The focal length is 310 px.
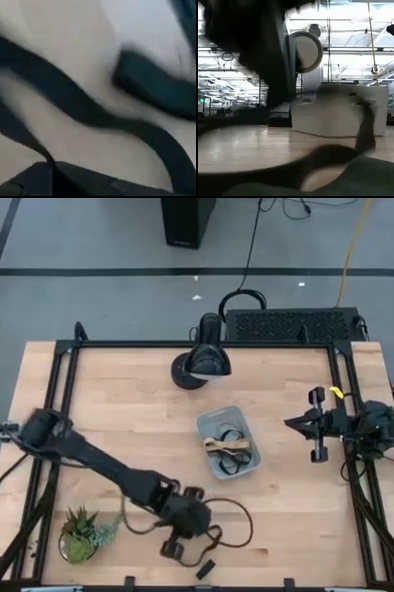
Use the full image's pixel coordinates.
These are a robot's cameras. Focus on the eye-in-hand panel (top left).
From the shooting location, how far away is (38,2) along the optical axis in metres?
0.163

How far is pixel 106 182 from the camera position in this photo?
8.3 centimetres

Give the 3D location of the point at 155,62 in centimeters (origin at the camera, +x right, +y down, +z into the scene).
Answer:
(2.8, -1.9, 18.0)

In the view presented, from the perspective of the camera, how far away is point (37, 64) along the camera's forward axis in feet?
0.503

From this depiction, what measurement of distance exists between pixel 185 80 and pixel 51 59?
0.069 metres

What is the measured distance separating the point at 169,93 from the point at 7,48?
83mm

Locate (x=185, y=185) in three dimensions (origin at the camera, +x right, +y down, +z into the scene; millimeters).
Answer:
(42, 44, 168)

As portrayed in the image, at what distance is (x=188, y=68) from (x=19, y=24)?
96 millimetres

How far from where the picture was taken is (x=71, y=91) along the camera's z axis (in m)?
0.157

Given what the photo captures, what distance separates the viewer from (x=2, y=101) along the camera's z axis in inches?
5.53

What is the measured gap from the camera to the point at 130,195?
70 mm

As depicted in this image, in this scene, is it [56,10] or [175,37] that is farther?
[175,37]

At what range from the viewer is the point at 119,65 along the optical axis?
0.171 meters

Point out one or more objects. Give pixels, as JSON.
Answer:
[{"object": "black rubber band", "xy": [65, 107]}]

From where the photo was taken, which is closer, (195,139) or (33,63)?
(33,63)

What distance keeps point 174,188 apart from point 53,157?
0.207 feet

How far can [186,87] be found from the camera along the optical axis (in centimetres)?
17.3

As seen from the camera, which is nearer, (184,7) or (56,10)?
(56,10)
